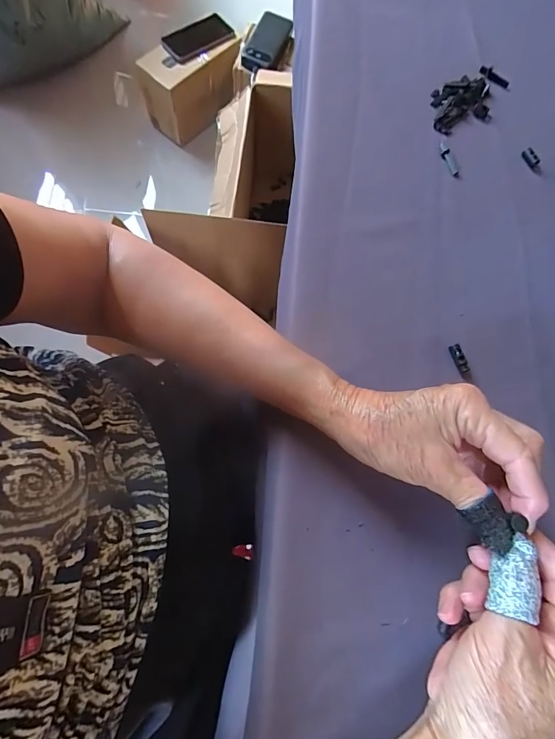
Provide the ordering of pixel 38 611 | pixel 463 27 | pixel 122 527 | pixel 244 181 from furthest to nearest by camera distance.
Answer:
pixel 244 181 > pixel 463 27 > pixel 122 527 > pixel 38 611

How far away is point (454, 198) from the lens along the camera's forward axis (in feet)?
1.24

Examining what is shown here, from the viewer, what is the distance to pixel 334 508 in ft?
0.95

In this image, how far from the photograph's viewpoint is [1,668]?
0.551 feet

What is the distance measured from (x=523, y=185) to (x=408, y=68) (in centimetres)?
17.9

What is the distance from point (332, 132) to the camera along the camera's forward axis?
402 millimetres

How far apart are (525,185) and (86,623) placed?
1.668 ft

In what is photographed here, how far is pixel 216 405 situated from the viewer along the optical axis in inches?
16.03

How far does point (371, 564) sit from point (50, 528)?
0.695 feet

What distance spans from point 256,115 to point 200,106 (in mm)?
188

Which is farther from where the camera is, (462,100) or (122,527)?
(462,100)

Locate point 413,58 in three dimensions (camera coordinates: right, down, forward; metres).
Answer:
(0.148, -0.339, 0.423)

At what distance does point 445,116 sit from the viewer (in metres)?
0.41

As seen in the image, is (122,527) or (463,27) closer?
(122,527)

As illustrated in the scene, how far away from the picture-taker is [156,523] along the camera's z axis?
10.06 inches

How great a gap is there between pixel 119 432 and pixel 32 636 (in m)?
0.13

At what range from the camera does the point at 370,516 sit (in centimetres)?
28.9

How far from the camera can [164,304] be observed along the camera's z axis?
274mm

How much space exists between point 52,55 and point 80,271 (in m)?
1.08

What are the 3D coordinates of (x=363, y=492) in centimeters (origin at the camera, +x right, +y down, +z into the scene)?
(6.5, 9.3, 29.2)

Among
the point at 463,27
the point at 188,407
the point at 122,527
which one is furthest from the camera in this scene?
the point at 463,27

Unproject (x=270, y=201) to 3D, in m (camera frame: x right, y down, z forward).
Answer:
(-0.018, -0.430, 0.990)

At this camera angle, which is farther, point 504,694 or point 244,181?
point 244,181
